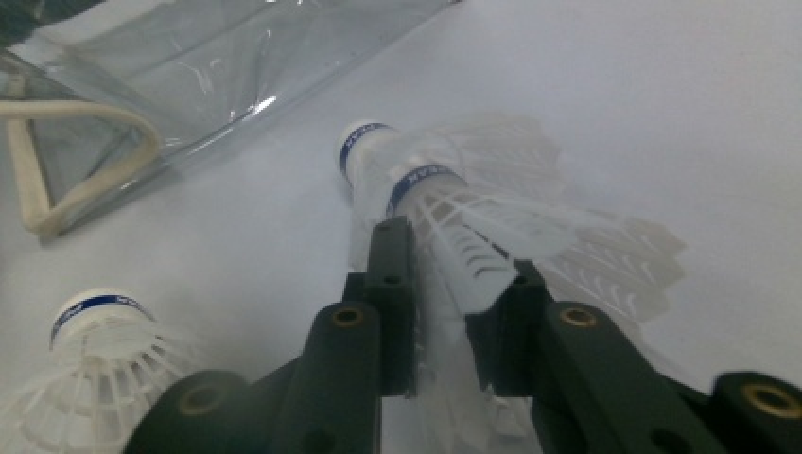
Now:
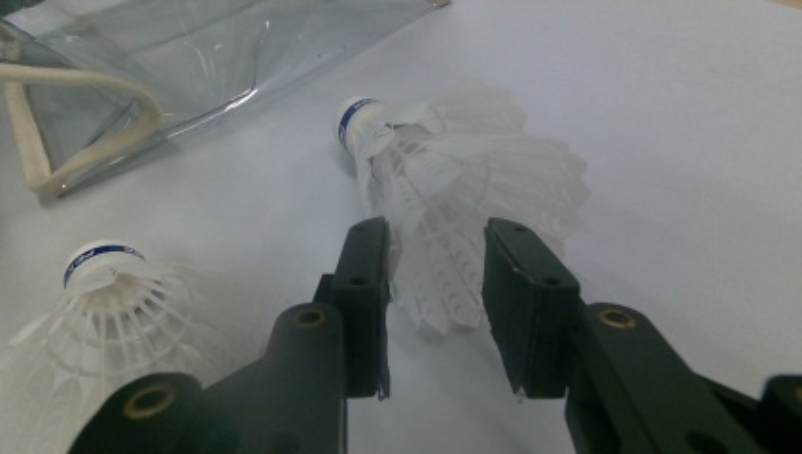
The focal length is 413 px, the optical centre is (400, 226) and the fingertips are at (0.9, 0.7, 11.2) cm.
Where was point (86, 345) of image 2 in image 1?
[75, 415]
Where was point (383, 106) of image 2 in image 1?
[391, 132]
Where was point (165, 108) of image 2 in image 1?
[164, 134]
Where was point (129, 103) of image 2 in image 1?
[128, 129]
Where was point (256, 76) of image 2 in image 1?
[259, 91]
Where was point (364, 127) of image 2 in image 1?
[368, 158]
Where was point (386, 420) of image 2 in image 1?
out of view
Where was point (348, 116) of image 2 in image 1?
[351, 142]
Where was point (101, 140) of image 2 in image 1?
[99, 172]
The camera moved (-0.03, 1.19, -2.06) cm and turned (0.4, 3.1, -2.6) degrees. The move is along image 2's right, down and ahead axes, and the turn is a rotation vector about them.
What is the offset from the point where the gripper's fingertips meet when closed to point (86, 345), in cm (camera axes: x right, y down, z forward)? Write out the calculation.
Match in image 1: (75, 415)
Lens distortion: small
Without the rotation = (75, 415) rotated by (-0.4, -3.1, 2.6) degrees = (27, 411)
Parallax in y = 411 - 345 = 66 px
Pixels from centre = 411 - 226 = 185 px
Depth = (focal length * move down - pixels from centre * move ahead) / parallax = (413 * 1.19 - 185 * (-2.06)) / 66 = (491.47 - (-381.1)) / 66 = 872.57 / 66 = 13.2 cm
Right of the camera ~ -10.2 cm
Down from the camera ~ 3.9 cm
From the fingertips = (right, down, depth) - fingertips = (-10.2, 3.9, 13.2) - (0.9, 0.7, 11.2) = (-11.1, 3.2, 2.0) cm
Between the fingers? no
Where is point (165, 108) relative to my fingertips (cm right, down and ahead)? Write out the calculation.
Match in image 1: (164, 134)
Lens distortion: small
Without the rotation = (164, 134) rotated by (-0.4, -3.1, 2.6) degrees = (138, 123)
Parallax in x = 138 - 165 = -27 px
Pixels from centre = 138 - 400 = -262 px
Depth = (focal length * move right - pixels from centre * move ahead) / parallax = (413 * (-0.03) - (-262) * (-2.06)) / (-27) = (-12.39 - 539.72) / (-27) = -552.11 / (-27) = 20.4 cm
Right of the camera = (x - centre x) * depth / focal length = (165 - 400) * 20.4 / 413 = -11.6 cm
Down from the camera = (y - centre y) * depth / focal length = (108 - 226) * 20.4 / 413 = -5.8 cm
From the fingertips = (right, down, depth) - fingertips = (-11.6, -5.8, 20.4) - (0.9, 0.7, 11.2) = (-12.5, -6.5, 9.2) cm
Between the fingers? no
